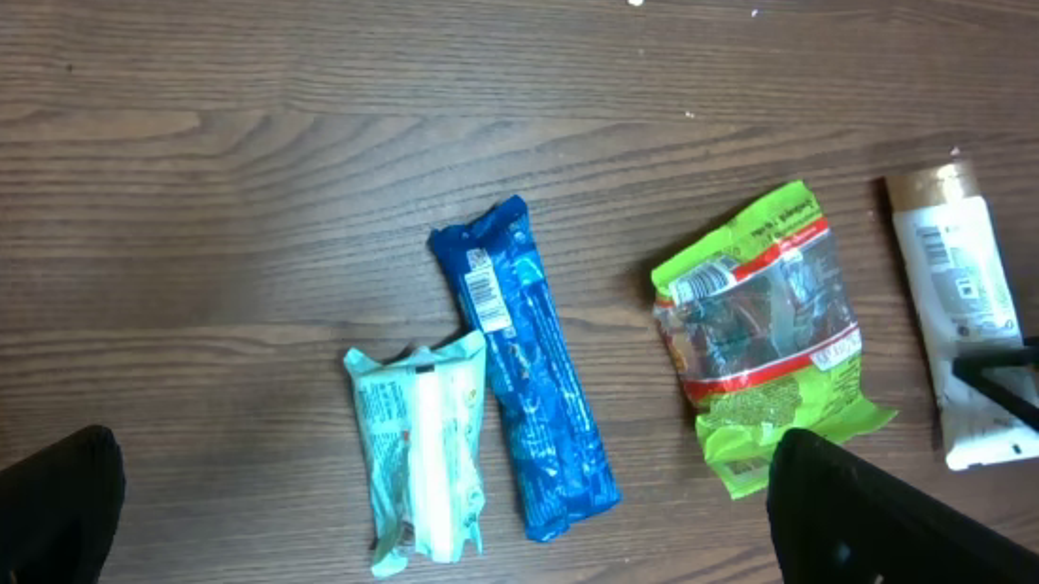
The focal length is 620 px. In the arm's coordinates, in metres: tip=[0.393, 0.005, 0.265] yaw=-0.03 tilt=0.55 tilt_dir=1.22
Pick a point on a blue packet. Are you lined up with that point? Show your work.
Blue packet: pixel (486, 254)
Spot straight below the gripper: (343, 331)
Error right in the image ≈ 0.079 m
Error up in the image ≈ 0.046 m
Image right, in the arm's axes = (cos(yaw), sin(yaw)) = (cos(-0.03), sin(-0.03)) = (1.000, -0.030)
Image up, in the arm's axes = (-sin(yaw), cos(yaw)) = (0.030, 1.000)
Move = error right × image right + error up × image up = 0.079 × (1.000, -0.030) + 0.046 × (0.030, 1.000) = (0.080, 0.044) m
Goal = tip + move = (0.393, 0.005) + (0.080, 0.044) = (0.473, 0.049) m
Length of the move = √(0.080² + 0.044²) = 0.091 m
Lined up (within 0.02 m)? 0.091 ≥ 0.02, so no
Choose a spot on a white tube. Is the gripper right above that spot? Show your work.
White tube: pixel (939, 208)
Spot straight below the gripper: (343, 331)
Error right in the image ≈ 0.379 m
Error up in the image ≈ 0.082 m
Image right, in the arm's axes = (cos(yaw), sin(yaw)) = (cos(-0.03), sin(-0.03)) = (1.000, -0.030)
Image up, in the arm's axes = (-sin(yaw), cos(yaw)) = (0.030, 1.000)
Move = error right × image right + error up × image up = 0.379 × (1.000, -0.030) + 0.082 × (0.030, 1.000) = (0.381, 0.071) m
Goal = tip + move = (0.393, 0.005) + (0.381, 0.071) = (0.774, 0.076) m
Length of the move = √(0.381² + 0.071²) = 0.388 m
Lined up (within 0.02 m)? 0.388 ≥ 0.02, so no
